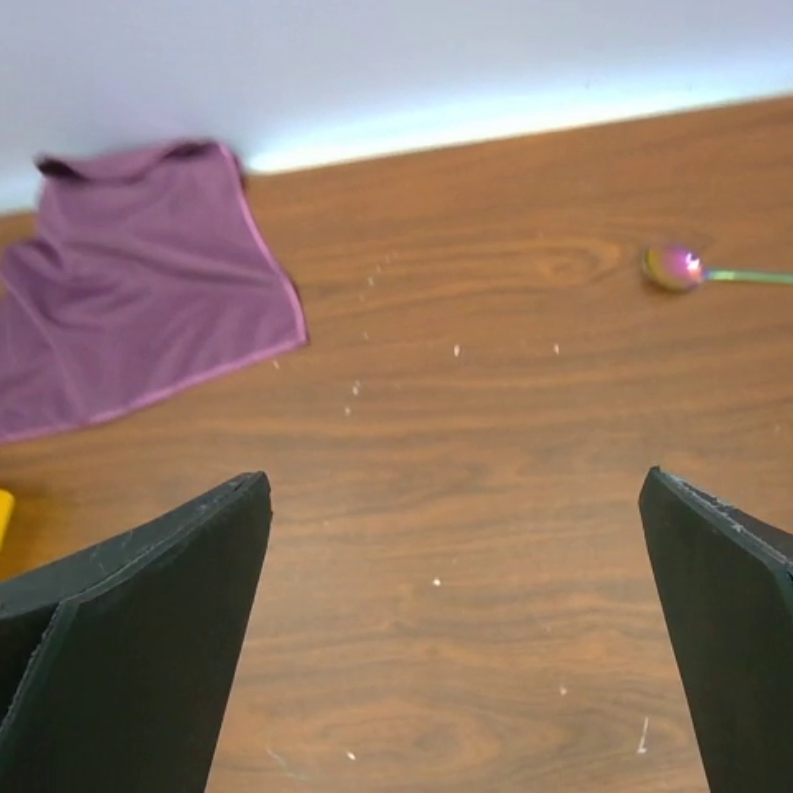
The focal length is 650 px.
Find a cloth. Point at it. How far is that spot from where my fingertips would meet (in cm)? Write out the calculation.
Where the fingertips would meet: at (453, 485), depth ≈ 14.9 cm
Cloth: at (146, 289), depth ≈ 64.7 cm
Ahead = object depth − fingertip depth = 64.7 − 14.9 = 49.8 cm
Right of the fingertips ≈ -31.2 cm
Down from the fingertips ≈ -13.5 cm
Straight-line distance = √(ahead² + right² + down²) = √(49.8² + (-31.2)² + (-13.5)²) = 60.3 cm
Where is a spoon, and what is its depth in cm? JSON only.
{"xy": [674, 268], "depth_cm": 54.4}
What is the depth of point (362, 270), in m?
0.608
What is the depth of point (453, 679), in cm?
48.2
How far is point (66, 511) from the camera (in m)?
0.585
